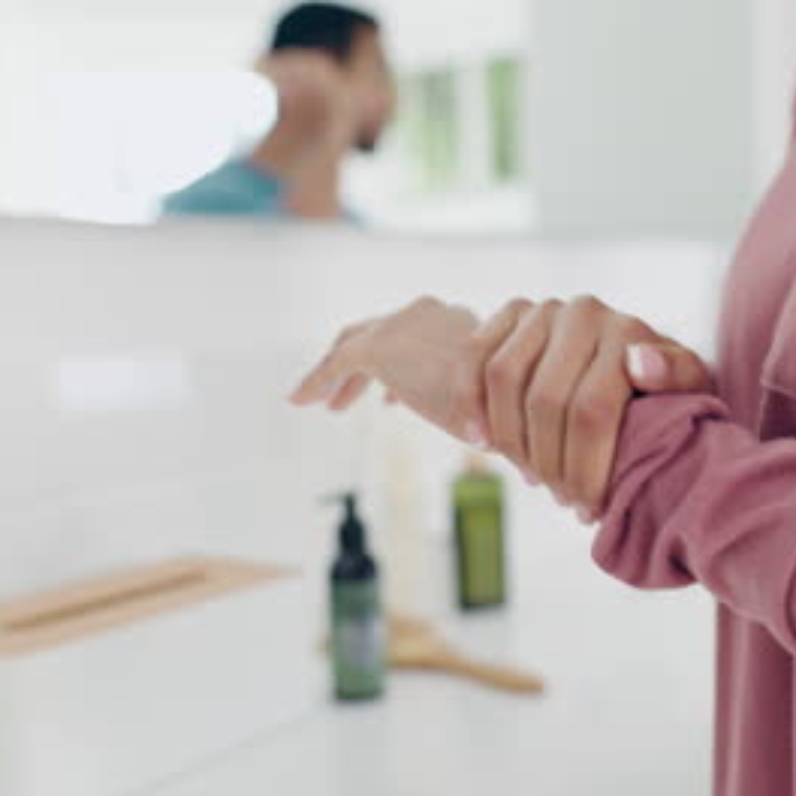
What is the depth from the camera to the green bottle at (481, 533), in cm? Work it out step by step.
Opposite edges: (476, 454), (479, 610)
Real size across the view ≈ 18.0 cm
Apparent size = √((479 - 476)² + (610 - 454)²) = 156 px
Focal length ≈ 1120 px
Depth = focal length · real size / apparent size = 1120 · 18.0 / 156 = 129.2 cm
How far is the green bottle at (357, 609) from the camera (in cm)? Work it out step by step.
Opposite edges: (353, 492), (352, 702)
Real size across the view ≈ 18.7 cm
Apparent size = √((353 - 352)² + (702 - 492)²) = 210 px
Depth = focal length · real size / apparent size = 1120 · 18.7 / 210 = 99.7 cm
